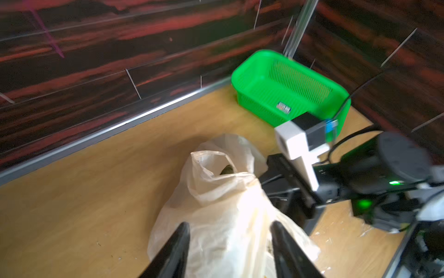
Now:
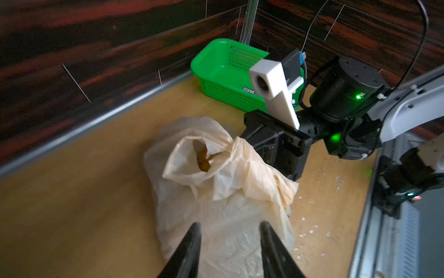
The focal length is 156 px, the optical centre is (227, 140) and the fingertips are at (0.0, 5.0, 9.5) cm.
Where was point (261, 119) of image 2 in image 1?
[281, 167]
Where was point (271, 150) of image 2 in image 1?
[283, 202]
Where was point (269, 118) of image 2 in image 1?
[290, 168]
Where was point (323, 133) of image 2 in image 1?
[348, 196]
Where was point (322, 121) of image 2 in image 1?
[349, 186]
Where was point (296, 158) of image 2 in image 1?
[306, 219]
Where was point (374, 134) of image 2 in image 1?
[409, 214]
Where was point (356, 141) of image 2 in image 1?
[387, 214]
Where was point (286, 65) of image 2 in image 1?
[310, 135]
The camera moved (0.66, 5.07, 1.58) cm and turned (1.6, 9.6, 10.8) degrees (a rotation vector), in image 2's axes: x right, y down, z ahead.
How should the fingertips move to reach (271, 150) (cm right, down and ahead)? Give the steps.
In image 1: (283, 202)
Lens distortion: small, but non-square pixels can throw off triangulation
Depth: about 20.0 cm
Right of the camera = (x - centre x) * depth / focal length = (271 - 227) * 20.0 / 156 = 5.6 cm
Down from the camera = (y - centre y) * depth / focal length = (150 - 140) * 20.0 / 156 = 1.3 cm
Offset = (right, down, depth) - fingertips = (5.6, 1.3, 20.0) - (0.0, 5.0, 9.5) = (5.6, -3.7, 10.5) cm
Would closing now pinch that exact spot? no
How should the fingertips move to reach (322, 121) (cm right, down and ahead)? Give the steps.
In image 1: (349, 186)
Lens distortion: small, but non-square pixels can throw off triangulation
Depth: about 23.3 cm
Right of the camera = (x - centre x) * depth / focal length = (322 - 227) * 23.3 / 156 = 14.2 cm
Down from the camera = (y - centre y) * depth / focal length = (121 - 140) * 23.3 / 156 = -2.8 cm
Offset = (right, down, depth) - fingertips = (14.2, -2.8, 23.3) - (0.0, 5.0, 9.5) = (14.2, -7.8, 13.8) cm
Would closing now pinch that exact spot? no
